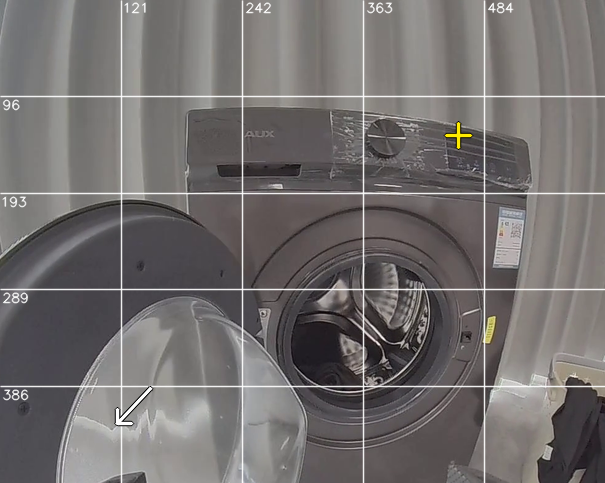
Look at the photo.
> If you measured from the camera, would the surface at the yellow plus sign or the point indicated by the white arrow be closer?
point indicated by the white arrow
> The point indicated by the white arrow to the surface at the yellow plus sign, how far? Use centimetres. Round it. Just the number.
59
